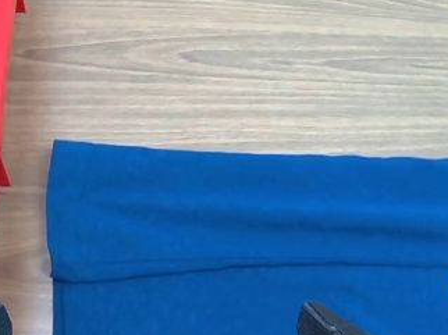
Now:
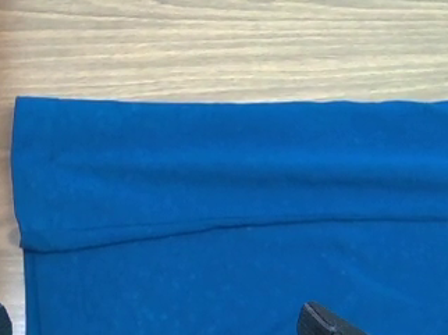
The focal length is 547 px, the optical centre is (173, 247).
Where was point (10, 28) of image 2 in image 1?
[53, 78]
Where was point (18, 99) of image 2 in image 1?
[56, 141]
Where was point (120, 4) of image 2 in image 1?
[153, 61]
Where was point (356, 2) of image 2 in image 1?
[369, 66]
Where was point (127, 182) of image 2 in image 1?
[153, 221]
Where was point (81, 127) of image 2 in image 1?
[113, 169]
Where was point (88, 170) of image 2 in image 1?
[117, 208]
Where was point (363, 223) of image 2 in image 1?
[371, 268]
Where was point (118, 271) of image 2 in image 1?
[141, 303]
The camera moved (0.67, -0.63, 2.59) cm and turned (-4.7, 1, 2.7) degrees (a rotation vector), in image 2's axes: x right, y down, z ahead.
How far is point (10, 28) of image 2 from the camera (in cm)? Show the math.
In image 1: (53, 78)
Lens distortion: small
Corrected for the turn = (53, 78) rotated by (4.7, -1, -2.7) degrees = (30, 33)
Shift in x = 30 - 10 = 20 px
Pixels from centre = 30 - 173 = -143 px
Depth = (focal length × move right - pixels from centre × move ahead) / shift = (547 × 0.67 - (-143) × 2.59) / 20 = (366.49 - (-370.37)) / 20 = 736.86 / 20 = 36.8 cm
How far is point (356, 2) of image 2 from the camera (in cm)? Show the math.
In image 1: (369, 66)
Lens distortion: small
Corrected for the turn = (369, 66) rotated by (4.7, -1, -2.7) degrees = (354, 7)
Shift in y = 7 - 2 = 5 px, too small to triangulate
Depth ≈ 39.6 cm
